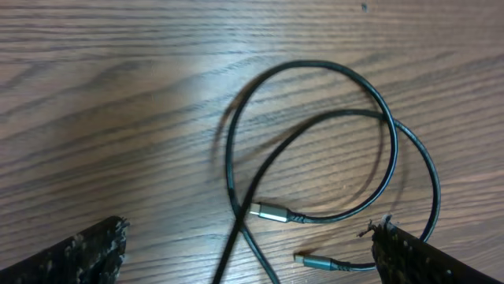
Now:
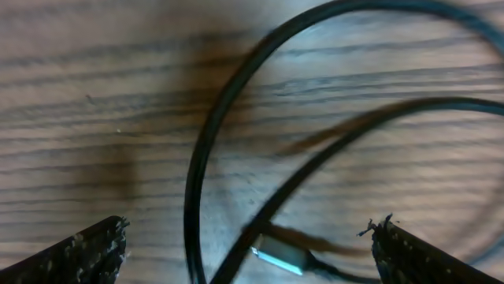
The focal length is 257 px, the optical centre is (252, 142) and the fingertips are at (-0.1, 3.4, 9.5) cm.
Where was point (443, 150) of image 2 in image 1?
[344, 137]
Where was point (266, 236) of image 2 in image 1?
[262, 205]
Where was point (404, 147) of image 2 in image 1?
[324, 139]
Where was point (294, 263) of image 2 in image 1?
[282, 216]
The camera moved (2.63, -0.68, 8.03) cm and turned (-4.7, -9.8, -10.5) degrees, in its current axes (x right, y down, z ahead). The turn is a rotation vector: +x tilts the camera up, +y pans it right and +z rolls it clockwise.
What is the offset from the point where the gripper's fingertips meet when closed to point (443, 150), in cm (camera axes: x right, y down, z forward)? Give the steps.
Same point in image 1: (344, 137)
Lens distortion: small
Without the rotation = (344, 137) rotated by (4.7, 9.8, 10.5) degrees = (399, 137)
Disparity in x = 399 − 443 = -44 px
Pixels from centre = 399 − 252 = 147 px
Depth = (focal length × move right − pixels from centre × move ahead) ÷ disparity = (257 × 2.63 − 147 × 8.03) ÷ (-44) = (675.91 − 1180.41) ÷ (-44) = -504.5 ÷ (-44) = 11.5 cm
Right of the camera ≈ 8.7 cm
Down from the camera ≈ 0.4 cm
From the fingertips = (right, down, depth) − fingertips = (8.7, 0.4, 11.5) − (-0.1, 3.4, 9.5) = (8.8, -3.0, 2.0) cm
Would the fingertips close on that exact spot? no
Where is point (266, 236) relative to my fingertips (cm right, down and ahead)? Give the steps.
Same point in image 1: (262, 205)
Lens distortion: small
Without the rotation = (262, 205) rotated by (4.7, 9.8, 10.5) degrees = (296, 189)
Disparity in y = 189 − 236 = -47 px
Pixels from centre = 189 − 142 = 47 px
Depth = (focal length × move down − pixels from centre × move ahead) ÷ disparity = (257 × (-0.68) − 47 × 8.03) ÷ (-47) = (-174.76 − 377.41) ÷ (-47) = -552.17 ÷ (-47) = 11.7 cm
Right of the camera = (x − centre x) × depth ÷ focal length = (266 − 252) × 11.7 ÷ 257 = 0.6 cm
Down from the camera = (y − centre y) × depth ÷ focal length = (236 − 142) × 11.7 ÷ 257 = 4.3 cm
From the fingertips = (right, down, depth) − fingertips = (0.6, 4.3, 11.7) − (-0.1, 3.4, 9.5) = (0.7, 0.9, 2.2) cm
Would the fingertips close on that exact spot? no
